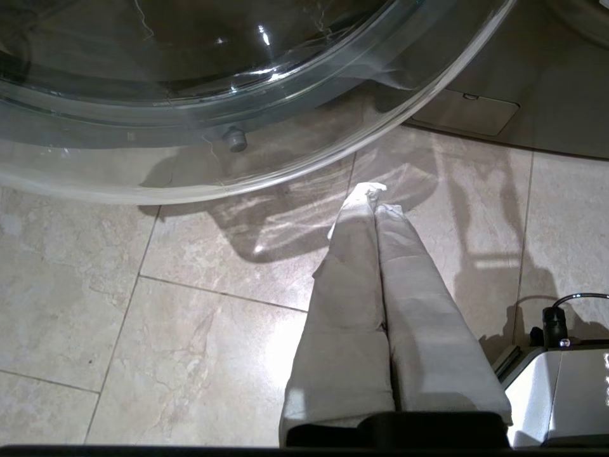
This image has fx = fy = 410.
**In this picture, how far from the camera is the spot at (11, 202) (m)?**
About 0.816 metres from the camera.

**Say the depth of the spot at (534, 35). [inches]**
Roughly 19.8 inches.

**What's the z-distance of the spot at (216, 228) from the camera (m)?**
Around 0.776 metres.

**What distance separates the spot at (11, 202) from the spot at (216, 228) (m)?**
That's roughly 0.393 metres.

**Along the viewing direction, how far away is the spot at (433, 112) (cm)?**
Approximately 72.0 centimetres.

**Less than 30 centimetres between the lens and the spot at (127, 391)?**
No.

